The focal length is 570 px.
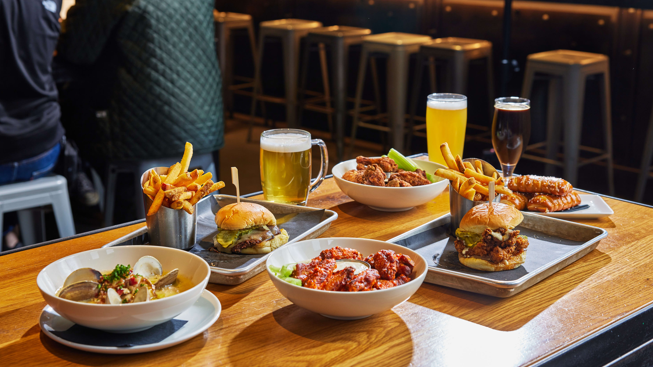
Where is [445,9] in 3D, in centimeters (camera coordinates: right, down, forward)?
(96, -140, 463)

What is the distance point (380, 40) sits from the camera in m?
4.24

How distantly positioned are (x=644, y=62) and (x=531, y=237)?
3.13 m

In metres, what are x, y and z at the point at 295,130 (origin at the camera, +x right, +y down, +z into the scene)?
(-0.08, -0.14, 1.47)

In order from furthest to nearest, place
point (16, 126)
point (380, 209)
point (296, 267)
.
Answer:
point (16, 126) → point (380, 209) → point (296, 267)

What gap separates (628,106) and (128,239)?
368 cm

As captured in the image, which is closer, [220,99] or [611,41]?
[220,99]

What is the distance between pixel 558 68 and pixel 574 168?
2.04 ft

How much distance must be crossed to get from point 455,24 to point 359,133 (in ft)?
5.00

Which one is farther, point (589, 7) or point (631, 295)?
point (589, 7)

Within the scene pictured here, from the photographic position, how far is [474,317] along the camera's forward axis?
0.92m

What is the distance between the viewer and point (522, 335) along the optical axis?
862 millimetres

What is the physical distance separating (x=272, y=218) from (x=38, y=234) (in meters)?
1.79

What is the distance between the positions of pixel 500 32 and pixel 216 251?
376 centimetres

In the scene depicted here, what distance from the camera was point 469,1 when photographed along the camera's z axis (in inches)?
174

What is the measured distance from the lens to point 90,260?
912 mm

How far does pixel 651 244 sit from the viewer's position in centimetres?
120

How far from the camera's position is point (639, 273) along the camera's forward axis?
1.07 meters

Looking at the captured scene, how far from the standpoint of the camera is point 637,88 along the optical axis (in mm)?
3793

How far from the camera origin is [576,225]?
121 cm

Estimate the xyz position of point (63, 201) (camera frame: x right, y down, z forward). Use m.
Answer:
(-1.08, 0.07, 2.36)

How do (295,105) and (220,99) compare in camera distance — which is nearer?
(220,99)

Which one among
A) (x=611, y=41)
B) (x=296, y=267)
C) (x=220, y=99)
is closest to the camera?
(x=296, y=267)
